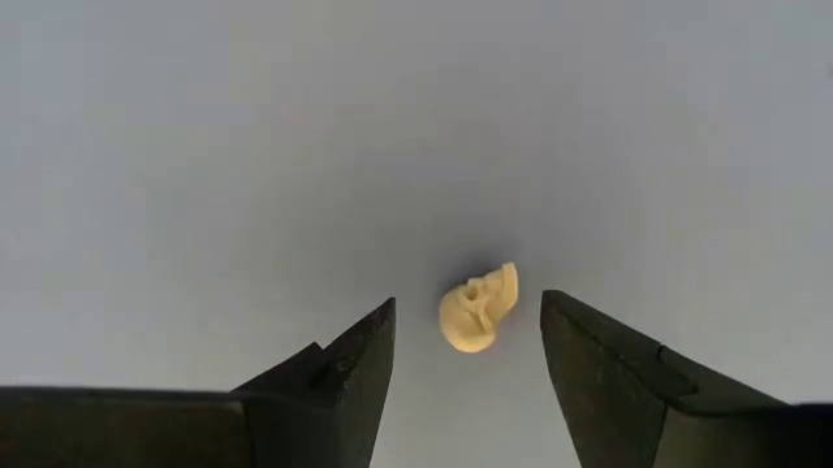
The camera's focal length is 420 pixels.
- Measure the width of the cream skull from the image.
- Approximately 2.1 centimetres.
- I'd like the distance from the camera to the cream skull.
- Looks like 10.3 centimetres.
